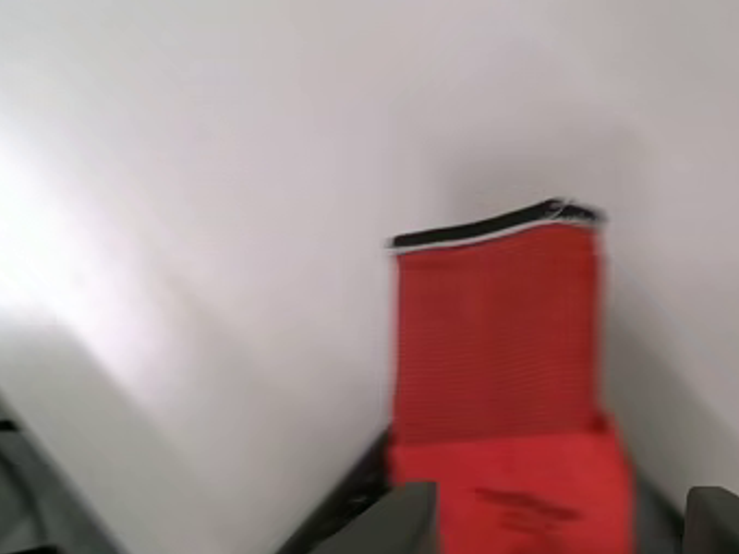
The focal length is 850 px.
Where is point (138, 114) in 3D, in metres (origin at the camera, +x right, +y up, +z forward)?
(-0.110, 0.077, 0.436)

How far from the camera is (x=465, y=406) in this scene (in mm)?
251

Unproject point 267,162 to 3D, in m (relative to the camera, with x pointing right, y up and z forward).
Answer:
(-0.046, 0.052, 0.408)

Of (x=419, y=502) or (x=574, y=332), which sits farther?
(x=574, y=332)

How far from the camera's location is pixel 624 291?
1.092 feet

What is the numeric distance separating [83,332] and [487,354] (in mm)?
251

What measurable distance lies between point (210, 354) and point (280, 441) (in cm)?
5.4

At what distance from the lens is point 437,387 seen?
25.4cm

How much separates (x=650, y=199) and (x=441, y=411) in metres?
0.142

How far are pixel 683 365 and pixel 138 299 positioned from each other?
0.255m

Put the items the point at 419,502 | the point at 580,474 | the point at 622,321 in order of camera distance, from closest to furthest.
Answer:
the point at 419,502
the point at 580,474
the point at 622,321

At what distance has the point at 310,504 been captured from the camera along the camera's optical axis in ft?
1.236

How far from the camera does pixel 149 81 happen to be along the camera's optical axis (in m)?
0.436

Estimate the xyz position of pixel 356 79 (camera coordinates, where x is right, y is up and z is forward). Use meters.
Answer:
(-0.005, 0.088, 0.397)

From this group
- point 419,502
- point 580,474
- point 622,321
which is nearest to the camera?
point 419,502

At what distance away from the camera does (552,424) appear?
0.793 feet

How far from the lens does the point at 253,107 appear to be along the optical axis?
41.4cm

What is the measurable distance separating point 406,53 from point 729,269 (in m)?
0.171

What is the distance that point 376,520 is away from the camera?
9.0cm

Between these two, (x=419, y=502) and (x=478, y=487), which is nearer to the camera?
(x=419, y=502)

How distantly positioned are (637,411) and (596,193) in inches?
3.57

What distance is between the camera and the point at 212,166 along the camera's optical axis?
16.45 inches

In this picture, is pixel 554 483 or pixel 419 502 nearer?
pixel 419 502
